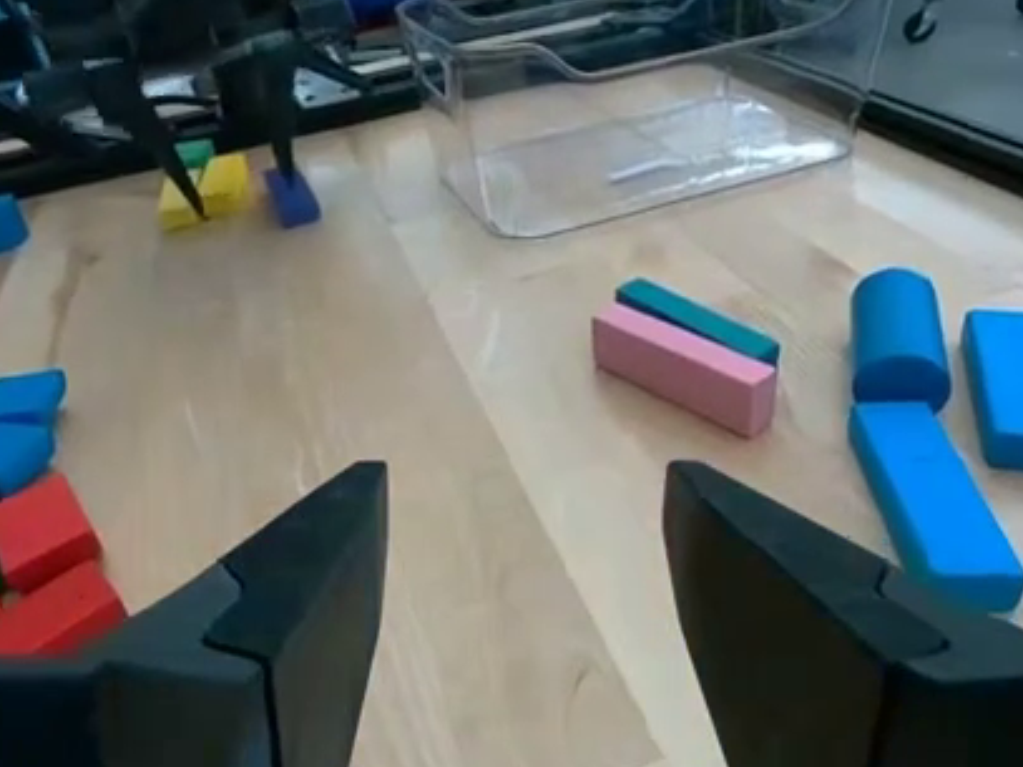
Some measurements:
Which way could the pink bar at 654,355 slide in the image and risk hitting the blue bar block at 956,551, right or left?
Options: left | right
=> right
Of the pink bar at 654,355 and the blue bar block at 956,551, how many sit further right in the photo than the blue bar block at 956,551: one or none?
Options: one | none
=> none
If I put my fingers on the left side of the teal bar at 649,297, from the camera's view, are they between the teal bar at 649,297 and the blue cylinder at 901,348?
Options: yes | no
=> no
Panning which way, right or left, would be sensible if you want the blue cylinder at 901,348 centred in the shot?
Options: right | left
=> right
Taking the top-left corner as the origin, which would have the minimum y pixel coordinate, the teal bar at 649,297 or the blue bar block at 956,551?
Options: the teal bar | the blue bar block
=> the teal bar
